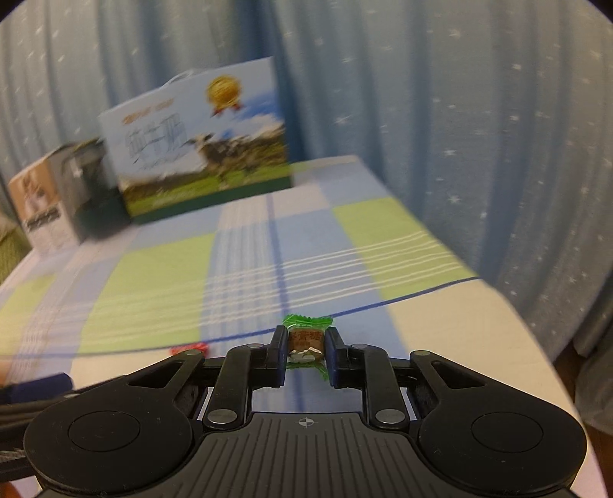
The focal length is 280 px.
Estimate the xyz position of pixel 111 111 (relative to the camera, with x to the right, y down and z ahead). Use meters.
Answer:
(-0.289, -0.229, 0.309)

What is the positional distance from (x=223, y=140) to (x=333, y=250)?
9.23 inches

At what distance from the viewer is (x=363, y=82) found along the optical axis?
47.9 centimetres

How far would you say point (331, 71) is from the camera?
0.473m

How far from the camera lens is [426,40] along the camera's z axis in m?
0.390

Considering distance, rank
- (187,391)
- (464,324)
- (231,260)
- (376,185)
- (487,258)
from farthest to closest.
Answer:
(487,258)
(376,185)
(231,260)
(464,324)
(187,391)

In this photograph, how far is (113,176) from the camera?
1.276 feet

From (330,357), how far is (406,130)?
0.547 m

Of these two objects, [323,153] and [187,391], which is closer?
[187,391]

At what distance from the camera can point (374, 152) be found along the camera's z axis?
56.0 cm

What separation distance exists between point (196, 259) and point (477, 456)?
0.309m

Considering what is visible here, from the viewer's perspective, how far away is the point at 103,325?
0.237 m

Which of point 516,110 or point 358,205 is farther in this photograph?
point 516,110

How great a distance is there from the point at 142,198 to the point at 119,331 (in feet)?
0.815

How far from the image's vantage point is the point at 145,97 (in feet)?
1.021

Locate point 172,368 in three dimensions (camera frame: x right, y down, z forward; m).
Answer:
(-0.042, 0.033, 0.080)

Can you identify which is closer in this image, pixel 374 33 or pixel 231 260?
pixel 231 260

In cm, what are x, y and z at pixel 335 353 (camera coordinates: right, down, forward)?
(1.1, 3.2, 10.1)

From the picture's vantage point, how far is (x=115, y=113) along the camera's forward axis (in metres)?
0.312

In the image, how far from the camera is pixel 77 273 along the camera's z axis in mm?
330

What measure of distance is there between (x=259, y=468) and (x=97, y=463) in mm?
33

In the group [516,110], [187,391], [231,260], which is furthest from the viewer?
[516,110]

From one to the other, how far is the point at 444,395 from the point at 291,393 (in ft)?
0.410
